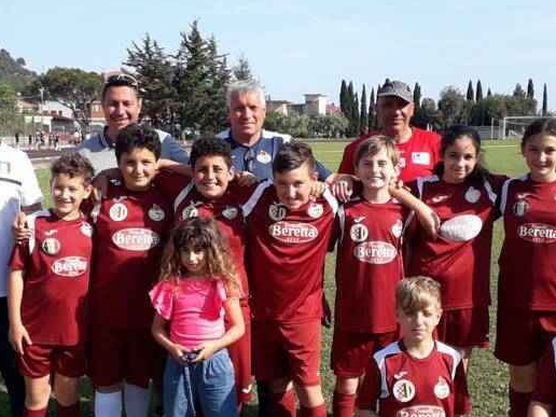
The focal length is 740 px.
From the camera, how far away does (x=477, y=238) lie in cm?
378

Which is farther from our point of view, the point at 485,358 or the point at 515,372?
the point at 485,358

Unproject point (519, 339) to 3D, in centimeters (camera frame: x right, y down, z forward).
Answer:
(120, 66, 375)

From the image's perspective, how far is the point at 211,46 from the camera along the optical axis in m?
32.9

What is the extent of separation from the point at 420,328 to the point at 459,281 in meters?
0.71

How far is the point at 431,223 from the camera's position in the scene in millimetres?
3656

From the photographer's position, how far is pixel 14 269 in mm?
3567

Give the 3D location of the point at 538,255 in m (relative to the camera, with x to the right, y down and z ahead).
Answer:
(1.27, 0.23, 3.69)

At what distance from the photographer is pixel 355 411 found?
3.52 meters

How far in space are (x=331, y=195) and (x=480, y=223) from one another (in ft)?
2.51

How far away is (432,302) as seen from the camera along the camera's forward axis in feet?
10.2

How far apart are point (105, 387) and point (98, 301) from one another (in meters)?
0.44

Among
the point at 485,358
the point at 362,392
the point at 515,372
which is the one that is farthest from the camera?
the point at 485,358

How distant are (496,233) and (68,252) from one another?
9.51 meters

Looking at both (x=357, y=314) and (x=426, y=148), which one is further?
(x=426, y=148)

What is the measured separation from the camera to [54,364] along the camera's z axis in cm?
370

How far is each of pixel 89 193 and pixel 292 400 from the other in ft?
4.88

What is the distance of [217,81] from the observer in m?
33.4

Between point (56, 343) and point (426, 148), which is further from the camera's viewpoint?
point (426, 148)

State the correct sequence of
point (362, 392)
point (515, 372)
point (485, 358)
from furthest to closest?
point (485, 358)
point (515, 372)
point (362, 392)

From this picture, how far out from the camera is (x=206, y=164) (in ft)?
11.9

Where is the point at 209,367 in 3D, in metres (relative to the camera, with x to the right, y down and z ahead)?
(-0.32, 0.74, 3.44)

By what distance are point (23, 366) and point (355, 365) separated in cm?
165
